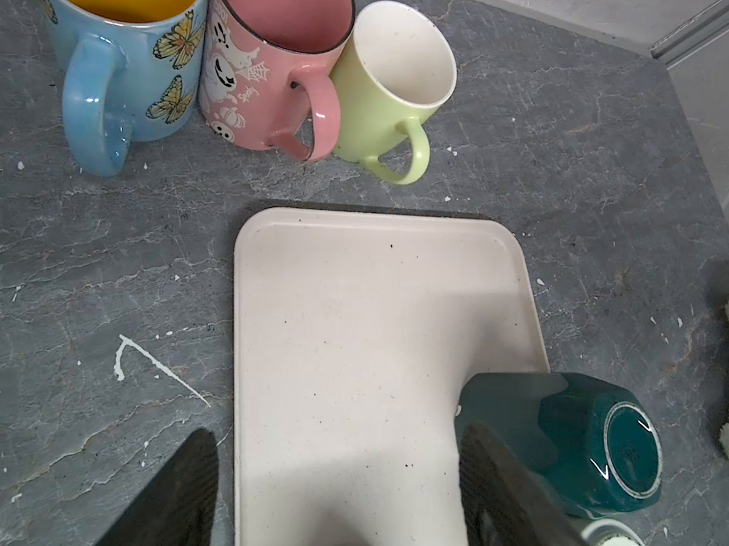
Along the gripper's pointing direction, would the handle at x=97, y=132 lie beyond a 0.1 m advance?
yes
Calculate the end-effector-frame translation, excluding approach, that aligns the gripper with the handle at x=97, y=132.
left 0.123 m, up 0.031 m
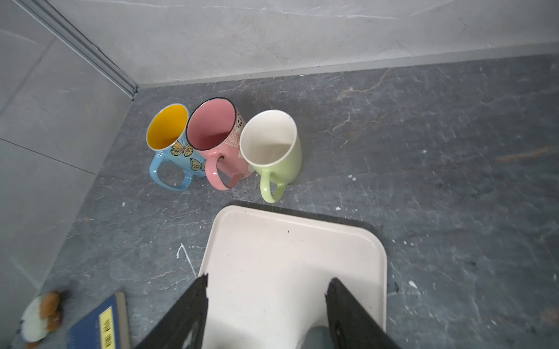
Along the gripper's pointing direction, would the pink mug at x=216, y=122 lie beyond a 0.2 m advance?
yes
Calculate the end-effector-frame translation, excluding approach, that aligns the gripper with the blue book.
left 0.292 m, down 0.292 m
